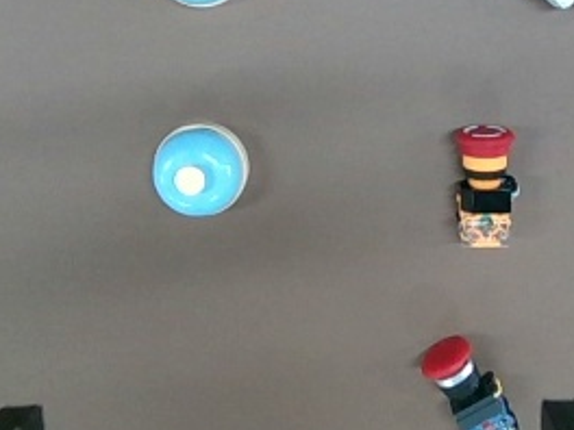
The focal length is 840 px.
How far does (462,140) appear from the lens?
1.781ft

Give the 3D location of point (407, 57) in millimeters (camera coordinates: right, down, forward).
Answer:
(81, -105, 551)

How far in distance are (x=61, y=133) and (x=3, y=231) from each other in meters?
0.09

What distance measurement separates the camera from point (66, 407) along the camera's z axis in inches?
25.60

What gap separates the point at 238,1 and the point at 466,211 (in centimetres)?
20.7

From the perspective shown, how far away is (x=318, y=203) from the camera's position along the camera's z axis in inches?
23.06

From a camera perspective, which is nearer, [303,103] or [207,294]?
[303,103]

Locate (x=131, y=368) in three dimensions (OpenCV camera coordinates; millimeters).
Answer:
(-111, 109, 636)

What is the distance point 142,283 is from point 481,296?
0.24m

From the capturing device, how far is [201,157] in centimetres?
54.8

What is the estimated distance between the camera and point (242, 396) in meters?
0.63

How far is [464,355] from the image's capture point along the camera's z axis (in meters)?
0.58

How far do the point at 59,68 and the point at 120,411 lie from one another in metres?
0.25

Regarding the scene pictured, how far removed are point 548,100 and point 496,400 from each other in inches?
8.17

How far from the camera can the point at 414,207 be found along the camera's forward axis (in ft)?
1.90

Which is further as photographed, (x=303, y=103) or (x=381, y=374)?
(x=381, y=374)

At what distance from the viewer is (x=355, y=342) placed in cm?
60.9

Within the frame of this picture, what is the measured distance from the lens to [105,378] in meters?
0.64

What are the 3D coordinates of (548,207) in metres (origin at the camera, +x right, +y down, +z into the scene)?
(0.179, -0.005, 0.566)

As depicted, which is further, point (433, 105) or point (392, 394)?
point (392, 394)

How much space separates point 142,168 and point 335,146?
136 mm
